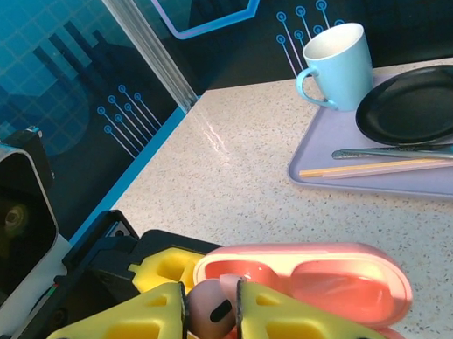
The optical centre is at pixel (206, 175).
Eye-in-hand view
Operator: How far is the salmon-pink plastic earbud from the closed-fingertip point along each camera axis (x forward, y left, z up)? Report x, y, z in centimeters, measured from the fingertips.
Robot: [-1.2, 0.1, 0.2]
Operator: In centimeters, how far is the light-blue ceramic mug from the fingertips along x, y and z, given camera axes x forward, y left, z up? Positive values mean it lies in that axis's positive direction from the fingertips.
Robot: [36.1, -17.2, 18.0]
